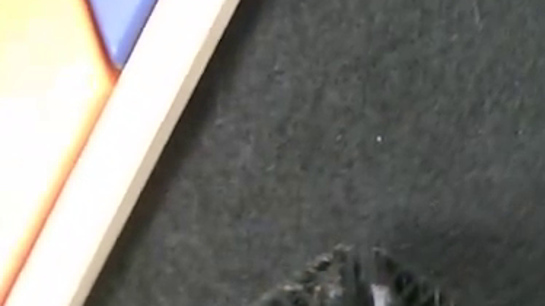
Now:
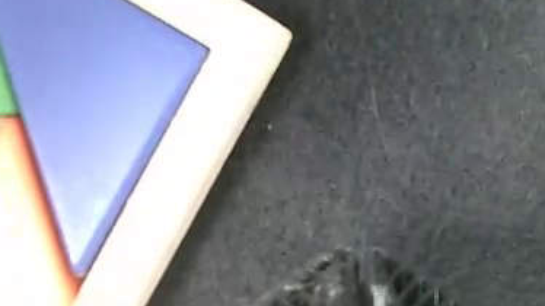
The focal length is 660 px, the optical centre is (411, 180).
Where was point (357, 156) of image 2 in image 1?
[460, 177]
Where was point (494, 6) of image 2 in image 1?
out of view
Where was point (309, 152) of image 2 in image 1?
[414, 167]
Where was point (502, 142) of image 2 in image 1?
out of view
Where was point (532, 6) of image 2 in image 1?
out of view
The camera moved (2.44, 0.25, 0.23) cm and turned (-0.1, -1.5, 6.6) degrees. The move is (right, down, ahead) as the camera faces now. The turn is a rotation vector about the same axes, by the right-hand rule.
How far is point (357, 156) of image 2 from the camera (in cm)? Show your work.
Match in image 1: (460, 177)
Lens distortion: small
With the camera's turn undone = (460, 177) rotated by (0.1, 1.5, -6.6) degrees = (477, 169)
Shift in x = 477 − 357 = 120 px
Pixels from centre = 477 − 411 = 66 px
Depth = (focal length × move right − pixels from centre × move ahead) / shift = (660 × 2.44 − 66 × 0.23) / 120 = (1610.4 − 15.18) / 120 = 1595.22 / 120 = 13.3 cm
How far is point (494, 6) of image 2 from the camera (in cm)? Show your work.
Match in image 1: out of view, so can't triangulate
Estimated depth ≈ 13.3 cm
